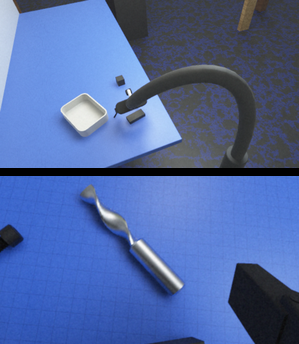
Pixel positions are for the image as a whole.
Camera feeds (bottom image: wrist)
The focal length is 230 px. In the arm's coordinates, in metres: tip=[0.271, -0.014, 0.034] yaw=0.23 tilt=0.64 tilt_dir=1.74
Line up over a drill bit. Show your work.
Drill bit: pixel (136, 245)
Where the gripper would land if lowered vertically: (109, 286)
Error right in the picture ≈ 0.015 m
Error up in the picture ≈ 0.023 m
Picture right, in the arm's axes = (cos(yaw), sin(yaw)) = (cos(0.23), sin(0.23)) = (0.974, 0.228)
Picture up, in the arm's axes = (-sin(yaw), cos(yaw)) = (-0.228, 0.974)
Move = error right × picture right + error up × picture up = 0.015 × (0.974, 0.228) + 0.023 × (-0.228, 0.974) = (0.009, 0.026) m
Target = tip + move = (0.271, -0.014) + (0.009, 0.026) = (0.280, 0.012) m
Distance to move = √(0.009² + 0.026²) = 0.028 m
Lined up before the move (within 0.02 m)? 0.028 ≥ 0.02, so no
